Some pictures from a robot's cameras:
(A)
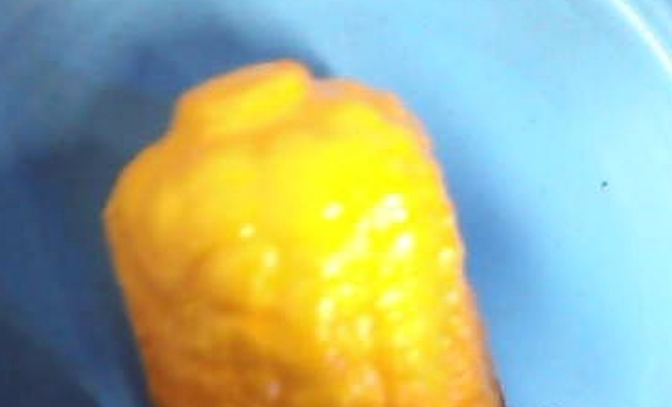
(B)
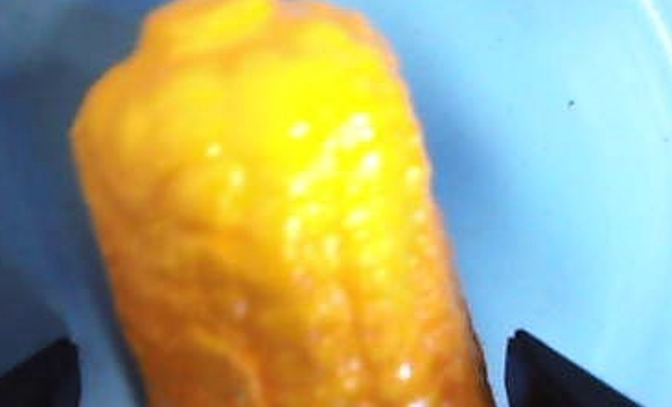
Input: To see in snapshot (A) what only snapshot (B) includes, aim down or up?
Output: down
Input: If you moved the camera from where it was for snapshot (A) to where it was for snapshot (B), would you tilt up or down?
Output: down
